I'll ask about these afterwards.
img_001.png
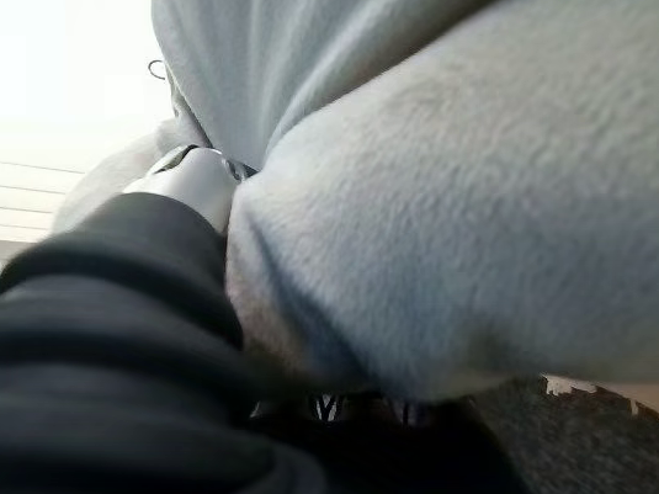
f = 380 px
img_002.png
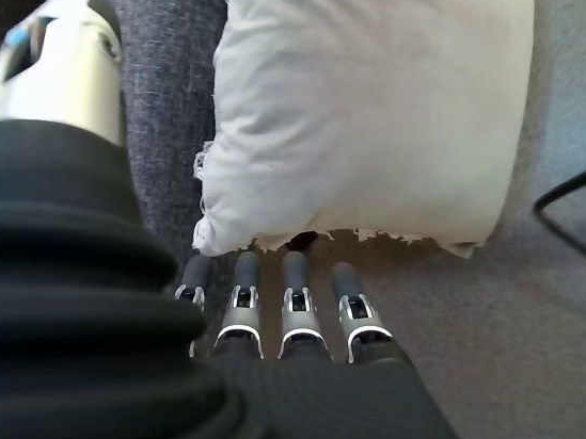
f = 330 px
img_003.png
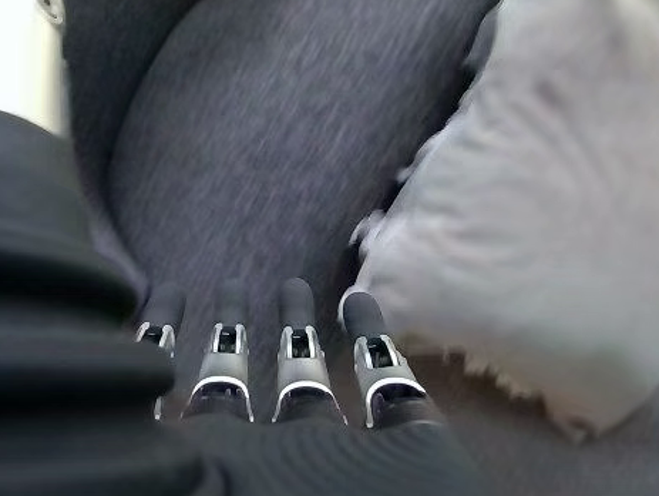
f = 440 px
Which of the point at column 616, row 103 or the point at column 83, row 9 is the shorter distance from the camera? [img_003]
Pretty sure it's the point at column 616, row 103.
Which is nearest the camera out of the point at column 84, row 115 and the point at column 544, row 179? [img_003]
Going with the point at column 544, row 179.
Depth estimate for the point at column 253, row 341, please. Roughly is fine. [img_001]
It's 3 in away.
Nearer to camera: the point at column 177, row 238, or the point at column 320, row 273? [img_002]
It's the point at column 177, row 238.
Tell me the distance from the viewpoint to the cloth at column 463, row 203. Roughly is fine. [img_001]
The cloth at column 463, row 203 sits about 2 in away.
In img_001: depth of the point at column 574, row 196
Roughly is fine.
Roughly 2 in.
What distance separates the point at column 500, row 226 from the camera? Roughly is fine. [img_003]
That's 16 in.
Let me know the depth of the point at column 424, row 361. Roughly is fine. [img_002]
19 in from the camera.
